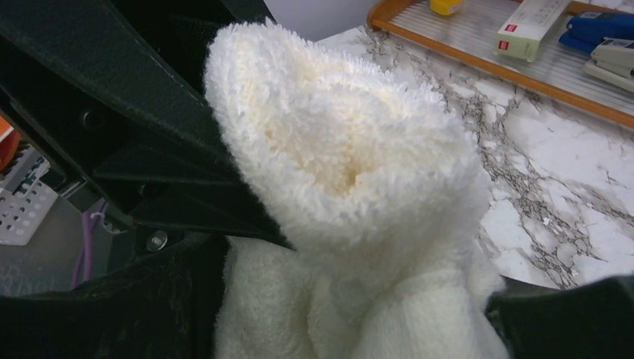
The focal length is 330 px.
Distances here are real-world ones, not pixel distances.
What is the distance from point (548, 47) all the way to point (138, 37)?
1.735ft

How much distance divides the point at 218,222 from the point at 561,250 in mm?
349

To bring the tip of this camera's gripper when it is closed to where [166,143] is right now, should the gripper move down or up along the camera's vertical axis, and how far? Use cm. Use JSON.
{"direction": "up", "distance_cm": 2.9}

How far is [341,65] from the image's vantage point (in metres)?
0.073

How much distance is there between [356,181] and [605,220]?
1.260 feet

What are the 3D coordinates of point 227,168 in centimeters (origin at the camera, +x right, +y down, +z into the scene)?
(-2.2, -0.3, 7.8)

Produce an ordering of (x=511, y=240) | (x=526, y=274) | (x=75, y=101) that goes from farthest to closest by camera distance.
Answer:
(x=511, y=240)
(x=526, y=274)
(x=75, y=101)

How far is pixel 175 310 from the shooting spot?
8.4 centimetres

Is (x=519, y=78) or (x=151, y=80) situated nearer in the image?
(x=151, y=80)

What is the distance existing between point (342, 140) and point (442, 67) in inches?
19.73

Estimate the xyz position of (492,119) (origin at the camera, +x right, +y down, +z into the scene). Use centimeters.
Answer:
(22.6, -8.2, 42.1)

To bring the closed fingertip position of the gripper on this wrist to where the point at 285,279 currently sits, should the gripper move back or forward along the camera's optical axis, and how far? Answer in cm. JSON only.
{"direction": "back", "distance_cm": 5.3}

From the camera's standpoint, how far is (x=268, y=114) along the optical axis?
0.191 ft

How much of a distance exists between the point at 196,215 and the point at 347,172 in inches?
2.60

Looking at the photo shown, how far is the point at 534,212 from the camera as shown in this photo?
1.122 feet

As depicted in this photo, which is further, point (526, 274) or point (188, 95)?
point (526, 274)

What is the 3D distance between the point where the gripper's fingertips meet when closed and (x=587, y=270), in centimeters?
30.6

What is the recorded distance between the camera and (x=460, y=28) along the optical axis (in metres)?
0.529

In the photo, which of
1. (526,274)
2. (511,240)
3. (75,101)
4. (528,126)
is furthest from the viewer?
(528,126)

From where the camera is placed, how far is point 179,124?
73 millimetres

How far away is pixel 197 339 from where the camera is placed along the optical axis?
0.324 ft

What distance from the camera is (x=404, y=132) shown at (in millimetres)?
60

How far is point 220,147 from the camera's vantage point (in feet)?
0.249

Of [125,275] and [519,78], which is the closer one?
[125,275]

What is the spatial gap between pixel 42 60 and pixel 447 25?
0.598 meters

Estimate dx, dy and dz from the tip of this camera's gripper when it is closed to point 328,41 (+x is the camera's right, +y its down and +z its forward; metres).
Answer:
(0.024, -0.282, 0.458)

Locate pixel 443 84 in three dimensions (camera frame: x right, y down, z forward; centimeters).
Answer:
(18.3, -14.3, 47.5)
